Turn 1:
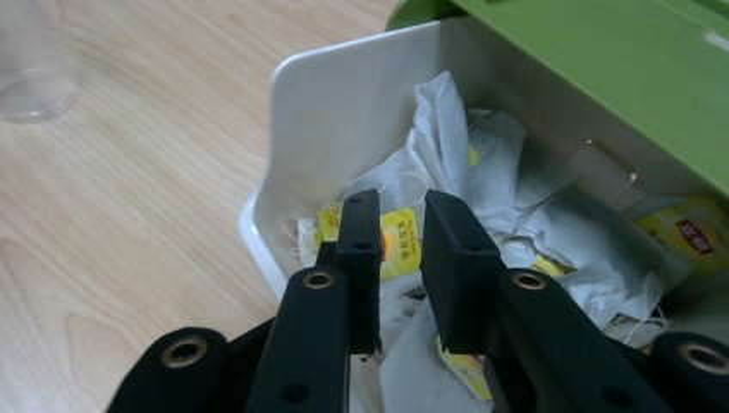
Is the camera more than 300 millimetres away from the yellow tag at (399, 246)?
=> No.
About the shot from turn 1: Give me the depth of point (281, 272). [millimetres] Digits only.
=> 132
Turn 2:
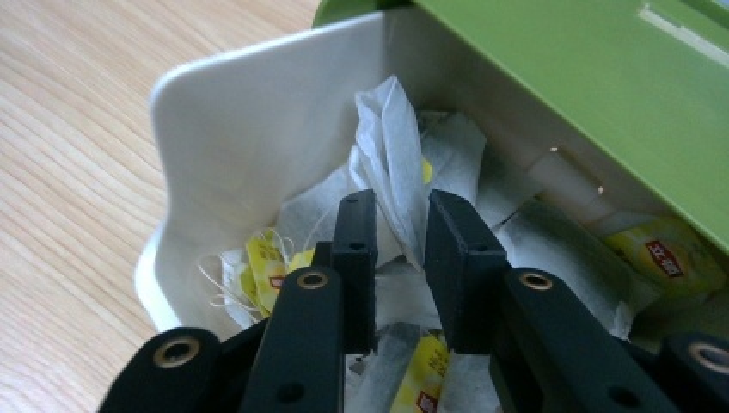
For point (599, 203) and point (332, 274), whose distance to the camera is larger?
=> point (599, 203)
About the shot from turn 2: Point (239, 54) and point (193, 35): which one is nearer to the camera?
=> point (239, 54)
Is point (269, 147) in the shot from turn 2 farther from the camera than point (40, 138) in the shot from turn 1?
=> No.
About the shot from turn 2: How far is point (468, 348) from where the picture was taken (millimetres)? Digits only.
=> 79
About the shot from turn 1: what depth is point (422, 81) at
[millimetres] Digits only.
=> 153
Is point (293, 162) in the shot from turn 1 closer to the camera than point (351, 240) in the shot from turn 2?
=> No.
